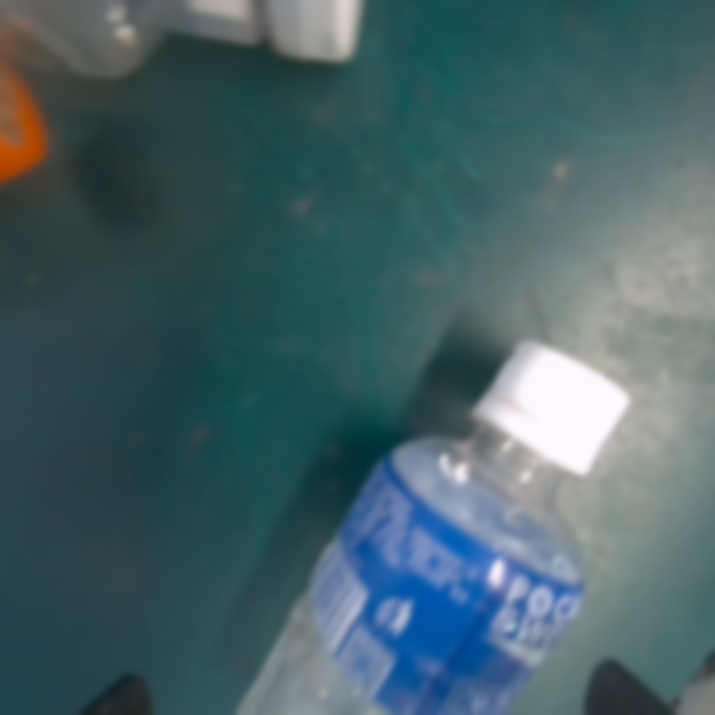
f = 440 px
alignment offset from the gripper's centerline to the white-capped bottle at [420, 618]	15 millimetres to the right, then 3 millimetres up.
